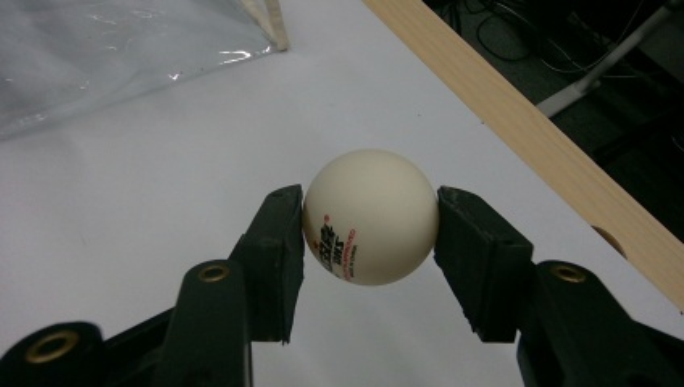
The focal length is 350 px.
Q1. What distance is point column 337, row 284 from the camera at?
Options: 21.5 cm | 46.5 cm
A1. 21.5 cm

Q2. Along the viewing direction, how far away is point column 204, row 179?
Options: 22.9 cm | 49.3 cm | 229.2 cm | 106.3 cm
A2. 22.9 cm

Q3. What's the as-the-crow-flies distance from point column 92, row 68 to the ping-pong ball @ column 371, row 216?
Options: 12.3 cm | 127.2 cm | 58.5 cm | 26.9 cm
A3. 26.9 cm

